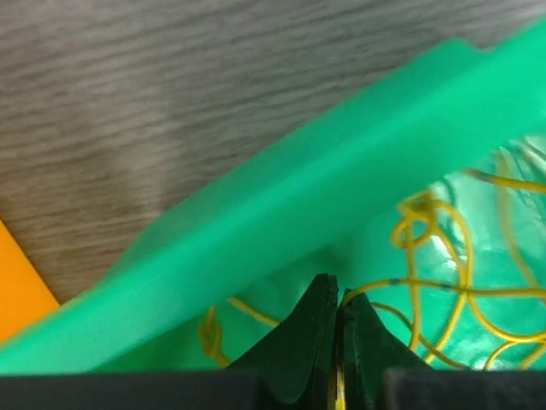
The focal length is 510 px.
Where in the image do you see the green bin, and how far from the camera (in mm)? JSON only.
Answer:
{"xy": [322, 207], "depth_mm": 87}

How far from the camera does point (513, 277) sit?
146 millimetres

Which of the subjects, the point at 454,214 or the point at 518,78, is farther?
the point at 454,214

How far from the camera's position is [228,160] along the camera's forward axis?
5.85 inches

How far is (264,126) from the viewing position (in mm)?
143

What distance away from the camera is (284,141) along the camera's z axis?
142 mm

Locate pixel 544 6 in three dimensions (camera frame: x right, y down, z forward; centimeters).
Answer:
(6.7, -5.0, 11.8)

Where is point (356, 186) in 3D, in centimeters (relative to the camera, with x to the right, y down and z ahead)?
(1.4, -0.3, 8.4)

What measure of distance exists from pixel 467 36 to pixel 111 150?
0.336 ft

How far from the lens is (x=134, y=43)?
0.456ft

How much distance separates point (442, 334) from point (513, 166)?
60mm

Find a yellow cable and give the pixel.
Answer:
[463,290]

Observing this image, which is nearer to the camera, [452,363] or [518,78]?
[518,78]

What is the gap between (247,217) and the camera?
0.089m

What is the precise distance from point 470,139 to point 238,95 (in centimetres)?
7.6

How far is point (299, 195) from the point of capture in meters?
0.086

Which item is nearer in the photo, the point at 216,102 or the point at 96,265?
the point at 216,102

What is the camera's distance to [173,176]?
0.153m

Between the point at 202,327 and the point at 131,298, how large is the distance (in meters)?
0.074
